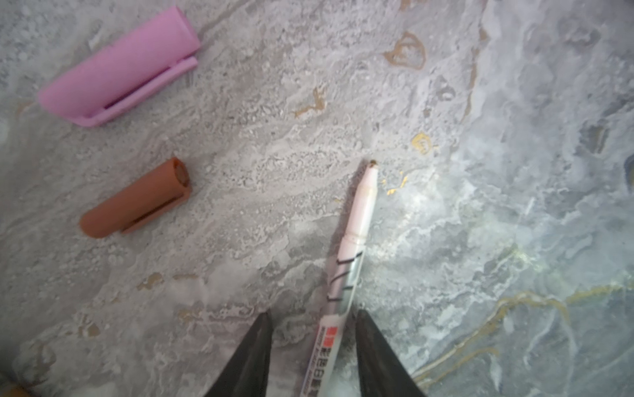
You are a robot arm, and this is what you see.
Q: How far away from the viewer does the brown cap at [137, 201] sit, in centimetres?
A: Roughly 8.2 cm.
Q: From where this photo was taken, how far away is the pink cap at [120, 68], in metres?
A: 0.078 m, roughly.
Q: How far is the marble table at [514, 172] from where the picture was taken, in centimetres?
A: I'd estimate 9.5 cm.
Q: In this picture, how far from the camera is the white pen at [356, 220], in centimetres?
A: Looks like 8.7 cm.
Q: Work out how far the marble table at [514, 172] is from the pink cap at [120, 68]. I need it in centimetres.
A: ~15.8 cm
